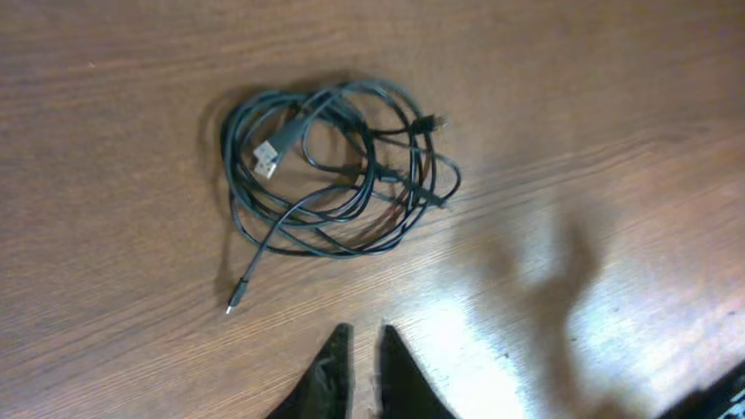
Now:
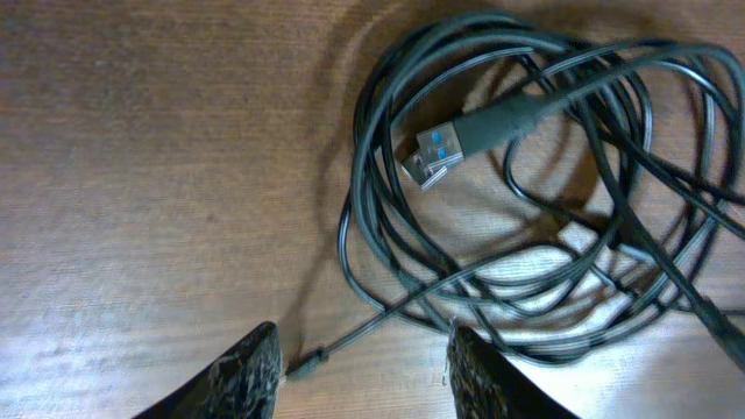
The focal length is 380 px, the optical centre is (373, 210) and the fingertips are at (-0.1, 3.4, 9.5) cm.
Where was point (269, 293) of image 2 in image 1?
[206, 261]
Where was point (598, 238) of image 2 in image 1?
[365, 176]
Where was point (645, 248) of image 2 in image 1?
[392, 175]
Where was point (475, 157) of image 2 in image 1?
[291, 156]
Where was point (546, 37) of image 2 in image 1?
[297, 94]
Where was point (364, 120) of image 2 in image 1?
[226, 152]
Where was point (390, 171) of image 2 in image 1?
[247, 174]
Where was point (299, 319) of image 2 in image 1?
[229, 272]
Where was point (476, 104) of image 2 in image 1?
[279, 130]
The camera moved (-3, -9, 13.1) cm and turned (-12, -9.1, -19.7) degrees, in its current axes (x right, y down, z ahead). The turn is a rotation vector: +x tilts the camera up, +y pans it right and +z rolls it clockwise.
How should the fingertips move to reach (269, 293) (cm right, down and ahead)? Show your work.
In image 1: (206, 261)
Lens distortion: small
Corrected for the turn = (206, 261) rotated by (12, 9.1, 19.7) degrees = (278, 135)
Disparity in y = 135 - 293 = -158 px
Pixels from centre = 135 - 210 = -75 px
Depth = (focal length · move down - pixels from centre · move ahead) / disparity = (380 · (-9) - (-75) · 13.1) / (-158) = (-3420 - (-982.5)) / (-158) = -2437.5 / (-158) = 15.4 cm
Right of the camera = (x - centre x) · depth / focal length = (269 - 373) · 15.4 / 380 = -4.2 cm
Down from the camera = (y - centre y) · depth / focal length = (293 - 210) · 15.4 / 380 = 3.4 cm
From the fingertips = (right, down, depth) - fingertips = (-4.2, 3.4, 15.4) - (-0.1, 3.4, 9.5) = (-4.1, 0.0, 5.9) cm
Between the fingers? no
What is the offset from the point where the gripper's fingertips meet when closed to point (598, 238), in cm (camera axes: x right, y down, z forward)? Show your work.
In image 1: (365, 176)
Lens distortion: small
Corrected for the turn = (365, 176) rotated by (12, 9.1, 19.7) degrees = (452, 103)
Disparity in x = 452 - 598 = -146 px
Pixels from centre = 452 - 373 = 79 px
Depth = (focal length · move right - pixels from centre · move ahead) / disparity = (380 · (-3) - 79 · 13.1) / (-146) = (-1140 - 1034.9) / (-146) = -2174.9 / (-146) = 14.9 cm
Right of the camera ≈ 9.0 cm
Down from the camera ≈ 1.1 cm
From the fingertips = (right, down, depth) - fingertips = (9.0, 1.1, 14.9) - (-0.1, 3.4, 9.5) = (9.1, -2.3, 5.4) cm
Between the fingers? no
